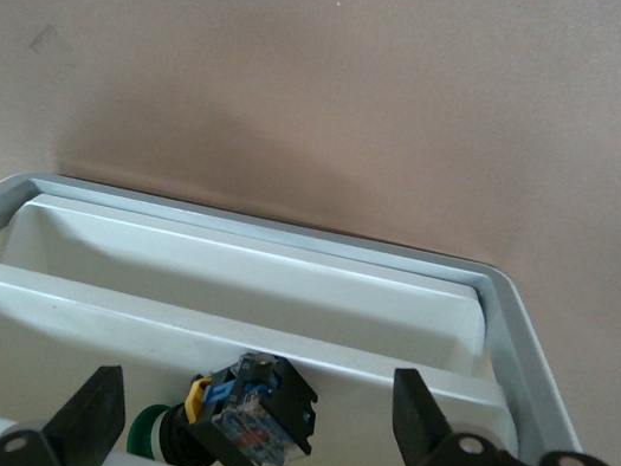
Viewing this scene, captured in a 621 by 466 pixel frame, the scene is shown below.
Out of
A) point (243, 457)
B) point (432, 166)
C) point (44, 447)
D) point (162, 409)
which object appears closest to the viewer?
point (44, 447)

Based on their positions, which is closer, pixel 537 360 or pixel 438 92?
pixel 537 360

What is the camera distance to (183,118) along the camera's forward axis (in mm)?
238

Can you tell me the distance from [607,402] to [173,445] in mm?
248

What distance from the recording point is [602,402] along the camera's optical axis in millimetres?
278

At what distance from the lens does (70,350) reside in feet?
0.674

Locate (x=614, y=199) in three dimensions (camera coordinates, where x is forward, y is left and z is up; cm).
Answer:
(21.9, -14.1, 1.6)

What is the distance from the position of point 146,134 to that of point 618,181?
23.5 centimetres

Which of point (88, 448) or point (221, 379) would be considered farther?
point (221, 379)

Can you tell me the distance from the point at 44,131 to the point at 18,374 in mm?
135

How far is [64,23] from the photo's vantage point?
22.3cm

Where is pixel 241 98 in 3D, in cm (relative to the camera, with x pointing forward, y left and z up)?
(22.7, 3.5, 6.7)

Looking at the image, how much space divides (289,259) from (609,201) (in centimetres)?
15.5

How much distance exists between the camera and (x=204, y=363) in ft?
0.628

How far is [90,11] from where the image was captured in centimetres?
21.8

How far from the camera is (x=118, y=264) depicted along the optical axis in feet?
0.844

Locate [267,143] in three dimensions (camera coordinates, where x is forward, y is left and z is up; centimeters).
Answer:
(23.6, 2.2, 4.6)

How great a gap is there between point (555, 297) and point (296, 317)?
0.454 ft

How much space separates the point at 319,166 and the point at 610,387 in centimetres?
21.0

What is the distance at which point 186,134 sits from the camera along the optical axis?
0.242 meters

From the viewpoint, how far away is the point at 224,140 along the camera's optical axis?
9.43 inches

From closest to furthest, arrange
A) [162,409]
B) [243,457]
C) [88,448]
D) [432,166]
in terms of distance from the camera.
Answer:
[88,448] < [243,457] < [162,409] < [432,166]

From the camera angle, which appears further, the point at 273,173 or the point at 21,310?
the point at 273,173
